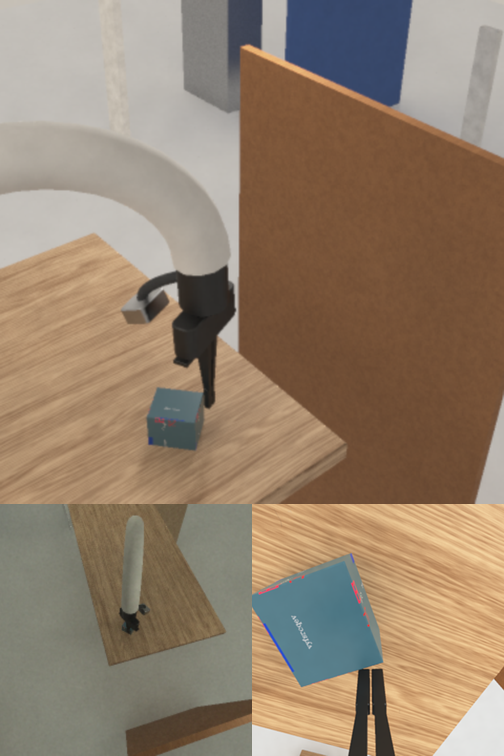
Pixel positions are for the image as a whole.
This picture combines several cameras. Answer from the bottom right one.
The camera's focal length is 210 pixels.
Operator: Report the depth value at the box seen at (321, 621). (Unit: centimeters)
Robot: The camera is separated from the box seen at (321, 621) by 11.5 centimeters.
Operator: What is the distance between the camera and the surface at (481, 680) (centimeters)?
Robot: From the lens, the surface at (481, 680) is about 20.2 centimeters away.
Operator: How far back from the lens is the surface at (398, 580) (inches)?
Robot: The estimated depth of the surface at (398, 580) from the camera is 6.3 inches.
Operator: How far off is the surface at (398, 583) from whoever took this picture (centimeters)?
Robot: Measured from the camera, the surface at (398, 583) is 16.0 centimeters away.
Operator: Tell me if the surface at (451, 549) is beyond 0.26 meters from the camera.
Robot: No.
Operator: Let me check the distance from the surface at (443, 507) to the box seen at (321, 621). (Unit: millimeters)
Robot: Measured in 3D, the distance from the surface at (443, 507) to the box seen at (321, 621) is 110 millimeters.
